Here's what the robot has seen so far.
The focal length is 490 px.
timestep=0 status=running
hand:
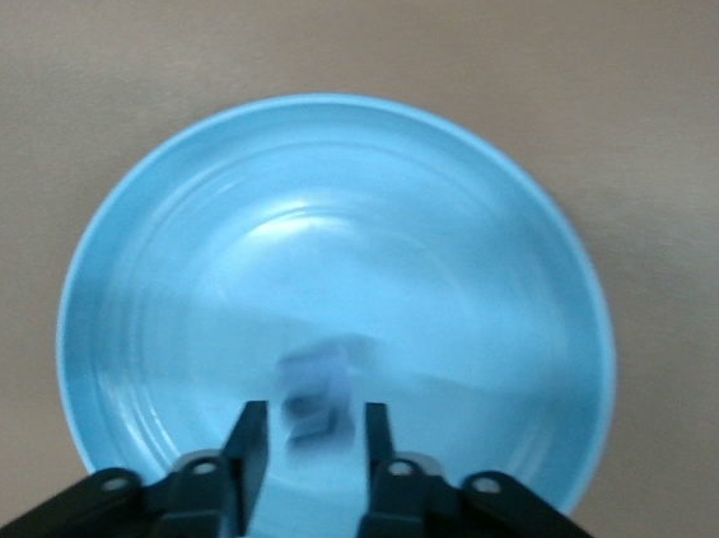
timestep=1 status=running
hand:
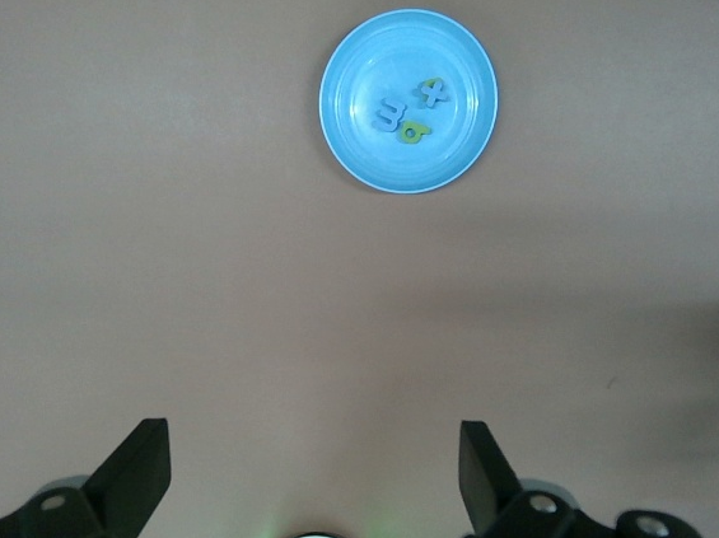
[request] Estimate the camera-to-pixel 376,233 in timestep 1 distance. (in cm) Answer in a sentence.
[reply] In camera coordinates, pixel 376,233 in timestep 1 has a depth of 61.0 cm.
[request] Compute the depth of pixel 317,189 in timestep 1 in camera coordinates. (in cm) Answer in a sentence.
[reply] The depth of pixel 317,189 in timestep 1 is 59.8 cm.
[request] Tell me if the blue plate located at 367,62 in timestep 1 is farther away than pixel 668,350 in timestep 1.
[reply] No.
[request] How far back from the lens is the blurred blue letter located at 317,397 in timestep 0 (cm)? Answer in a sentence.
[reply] The camera sees the blurred blue letter located at 317,397 in timestep 0 at a depth of 19.9 cm.
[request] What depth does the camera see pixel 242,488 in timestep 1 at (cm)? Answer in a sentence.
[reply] The distance from the camera to pixel 242,488 in timestep 1 is 69.2 cm.
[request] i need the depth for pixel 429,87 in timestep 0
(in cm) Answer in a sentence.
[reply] From the lens, pixel 429,87 in timestep 0 is about 18.1 cm away.
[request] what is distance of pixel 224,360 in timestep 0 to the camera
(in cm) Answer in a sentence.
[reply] The distance from the camera to pixel 224,360 in timestep 0 is 20.0 cm.
